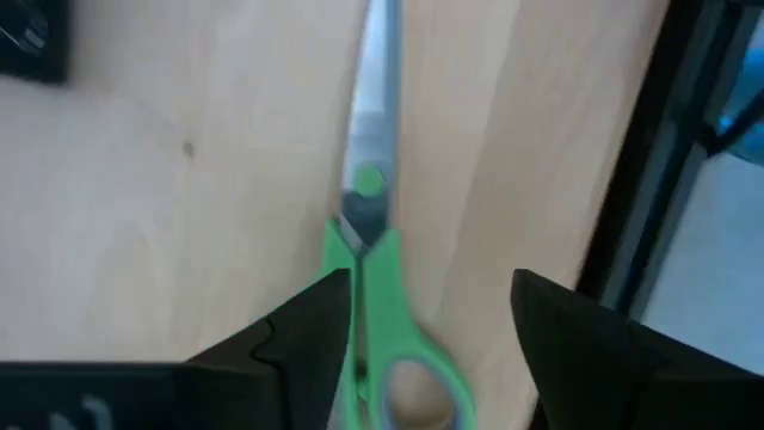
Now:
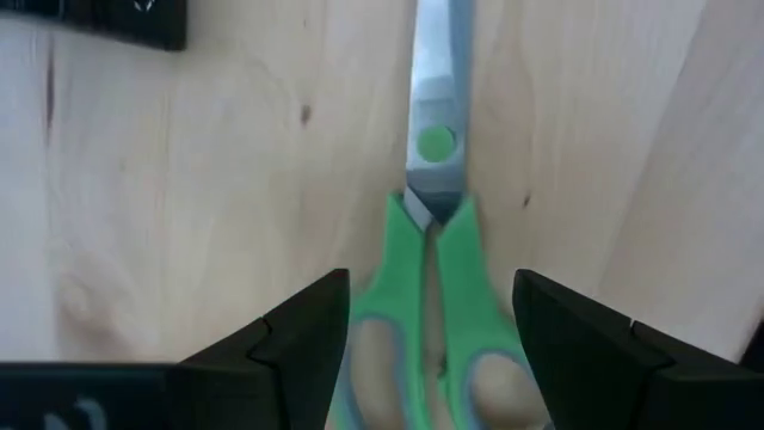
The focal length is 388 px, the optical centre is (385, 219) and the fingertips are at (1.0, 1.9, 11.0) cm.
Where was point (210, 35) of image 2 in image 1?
[91, 70]
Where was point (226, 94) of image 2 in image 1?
[108, 127]
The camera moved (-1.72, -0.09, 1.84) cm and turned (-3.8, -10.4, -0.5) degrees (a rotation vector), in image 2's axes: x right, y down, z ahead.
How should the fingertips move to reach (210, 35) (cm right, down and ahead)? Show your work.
Match in image 1: (91, 70)
Lens distortion: small, but the point shifts too little to triangulate reliably
Estimated depth ≈ 11.1 cm
Right of the camera = (x - centre x) * depth / focal length = (210 - 385) * 11.1 / 388 = -5.0 cm
Down from the camera = (y - centre y) * depth / focal length = (35 - 219) * 11.1 / 388 = -5.3 cm
Offset = (right, down, depth) - fingertips = (-5.0, -5.3, 11.1) - (1.0, 1.9, 11.0) = (-6.0, -7.2, 0.1) cm
Would closing now pinch that exact spot? no
